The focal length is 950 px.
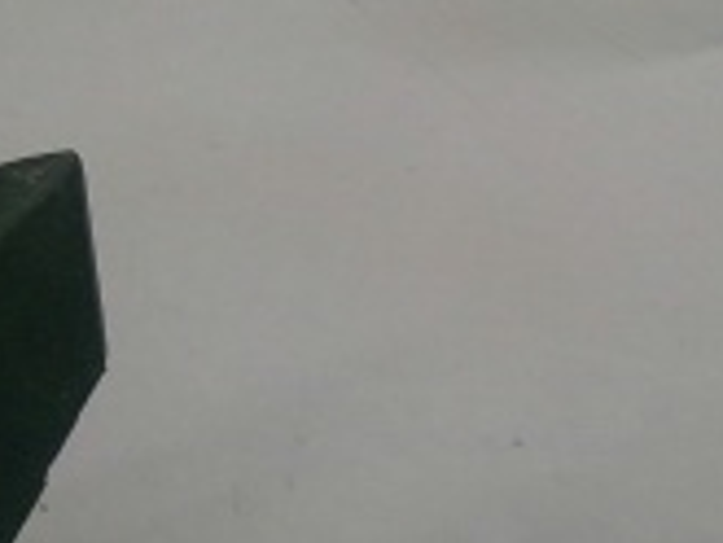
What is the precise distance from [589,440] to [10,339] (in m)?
0.114

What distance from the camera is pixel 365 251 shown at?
21.0 centimetres

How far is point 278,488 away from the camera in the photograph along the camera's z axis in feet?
0.532

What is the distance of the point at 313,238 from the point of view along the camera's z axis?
0.213 meters

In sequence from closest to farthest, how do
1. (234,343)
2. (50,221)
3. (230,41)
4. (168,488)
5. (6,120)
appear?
1. (50,221)
2. (168,488)
3. (234,343)
4. (6,120)
5. (230,41)

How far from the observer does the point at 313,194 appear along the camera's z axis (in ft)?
0.740

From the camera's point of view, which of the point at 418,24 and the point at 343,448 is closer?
the point at 343,448

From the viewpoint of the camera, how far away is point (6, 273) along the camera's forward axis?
3.39 inches

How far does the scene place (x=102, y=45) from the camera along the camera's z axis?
0.276 m

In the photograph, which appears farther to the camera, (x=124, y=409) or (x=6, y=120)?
(x=6, y=120)

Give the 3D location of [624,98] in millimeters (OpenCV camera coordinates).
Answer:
(74, -49, 264)

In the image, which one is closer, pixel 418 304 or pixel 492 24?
pixel 418 304

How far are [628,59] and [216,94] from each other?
12.3 cm

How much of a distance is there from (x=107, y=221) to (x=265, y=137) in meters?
0.048

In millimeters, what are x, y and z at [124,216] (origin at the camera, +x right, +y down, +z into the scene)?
(-53, -12, 216)

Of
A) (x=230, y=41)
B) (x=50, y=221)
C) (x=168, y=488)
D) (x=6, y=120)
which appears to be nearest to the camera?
(x=50, y=221)

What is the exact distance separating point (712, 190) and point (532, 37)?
85mm

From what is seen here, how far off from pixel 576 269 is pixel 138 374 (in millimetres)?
95

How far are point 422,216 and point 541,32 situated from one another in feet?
0.342

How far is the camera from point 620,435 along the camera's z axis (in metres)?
0.173

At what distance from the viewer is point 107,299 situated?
0.643 ft

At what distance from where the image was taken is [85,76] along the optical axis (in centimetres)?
26.3

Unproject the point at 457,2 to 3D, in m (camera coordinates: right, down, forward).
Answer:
(0.032, -0.087, 0.307)
